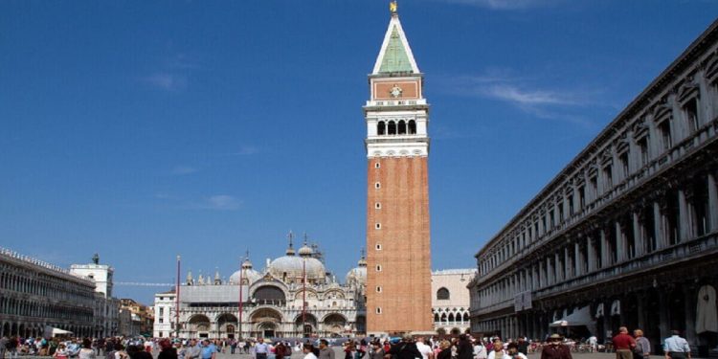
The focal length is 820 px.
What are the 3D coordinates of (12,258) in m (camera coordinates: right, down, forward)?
(-32.73, 7.51, 77.25)

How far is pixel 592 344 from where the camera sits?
3962cm

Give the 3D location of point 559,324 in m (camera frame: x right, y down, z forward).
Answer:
(9.94, 7.17, 40.50)

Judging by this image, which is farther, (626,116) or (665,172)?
(626,116)

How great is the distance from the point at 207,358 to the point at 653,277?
1856cm

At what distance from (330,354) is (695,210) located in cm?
1611

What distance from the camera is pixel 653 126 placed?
33.7 m

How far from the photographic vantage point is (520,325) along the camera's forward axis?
63.0m

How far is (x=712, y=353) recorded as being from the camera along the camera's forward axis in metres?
27.9

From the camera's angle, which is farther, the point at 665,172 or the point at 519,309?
the point at 519,309

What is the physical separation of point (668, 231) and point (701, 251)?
12.6ft

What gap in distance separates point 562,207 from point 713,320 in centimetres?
2282

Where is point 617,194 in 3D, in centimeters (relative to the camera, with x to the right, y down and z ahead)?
(1202, 71, 3791)

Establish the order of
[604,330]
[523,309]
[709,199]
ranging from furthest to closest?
[523,309] > [604,330] > [709,199]

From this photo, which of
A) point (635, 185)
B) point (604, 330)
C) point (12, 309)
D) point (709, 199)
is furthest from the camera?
point (12, 309)

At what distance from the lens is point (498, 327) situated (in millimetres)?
75750

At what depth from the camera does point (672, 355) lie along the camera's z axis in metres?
19.8

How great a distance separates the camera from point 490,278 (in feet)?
262

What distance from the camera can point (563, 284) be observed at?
48406mm

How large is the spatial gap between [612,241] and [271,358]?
20303 mm

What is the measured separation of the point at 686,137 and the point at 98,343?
171 feet

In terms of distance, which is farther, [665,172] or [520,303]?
[520,303]

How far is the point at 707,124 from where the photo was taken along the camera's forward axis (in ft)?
91.0
